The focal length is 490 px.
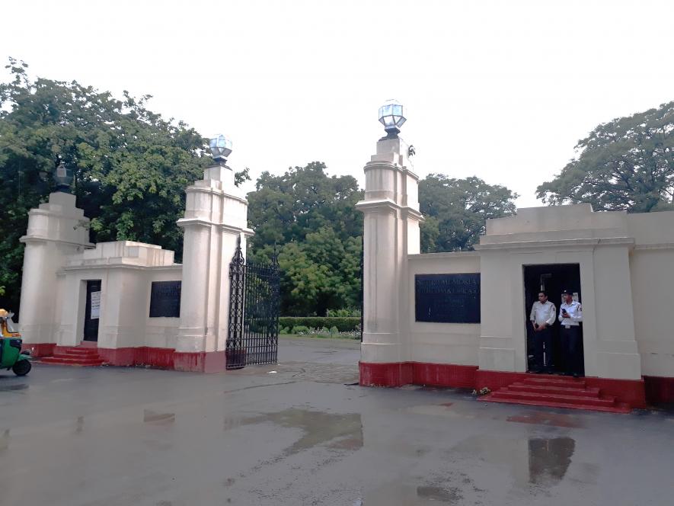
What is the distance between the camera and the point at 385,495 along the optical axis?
4520 millimetres

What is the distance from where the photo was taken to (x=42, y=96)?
61.4ft

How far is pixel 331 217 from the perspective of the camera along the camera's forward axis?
34156mm

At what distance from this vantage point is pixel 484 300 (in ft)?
33.3

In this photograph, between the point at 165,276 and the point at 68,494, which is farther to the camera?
the point at 165,276

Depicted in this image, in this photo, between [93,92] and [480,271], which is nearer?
[480,271]

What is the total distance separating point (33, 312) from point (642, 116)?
3061 centimetres

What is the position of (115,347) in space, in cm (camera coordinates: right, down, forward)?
(-656, 279, 1454)

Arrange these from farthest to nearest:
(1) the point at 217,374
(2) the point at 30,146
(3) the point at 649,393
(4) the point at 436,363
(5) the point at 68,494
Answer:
(2) the point at 30,146 > (1) the point at 217,374 > (4) the point at 436,363 > (3) the point at 649,393 > (5) the point at 68,494

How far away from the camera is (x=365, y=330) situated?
11.3m

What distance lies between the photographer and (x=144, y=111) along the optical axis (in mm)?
20547

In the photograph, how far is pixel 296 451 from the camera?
19.3ft

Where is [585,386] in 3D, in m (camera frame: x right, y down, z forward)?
(4.54, 2.44, 8.98)

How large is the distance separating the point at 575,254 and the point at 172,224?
13.9m

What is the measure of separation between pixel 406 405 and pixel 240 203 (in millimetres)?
8656

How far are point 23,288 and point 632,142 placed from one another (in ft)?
96.6

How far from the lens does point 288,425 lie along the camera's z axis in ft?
23.6

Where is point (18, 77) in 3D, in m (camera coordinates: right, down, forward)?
(-12.18, -6.72, 18.78)

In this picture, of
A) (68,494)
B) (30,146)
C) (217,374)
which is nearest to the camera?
(68,494)

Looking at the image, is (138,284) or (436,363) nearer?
(436,363)

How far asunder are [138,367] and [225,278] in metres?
3.73

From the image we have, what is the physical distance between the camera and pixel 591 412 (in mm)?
8258

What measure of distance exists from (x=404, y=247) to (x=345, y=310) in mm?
18413
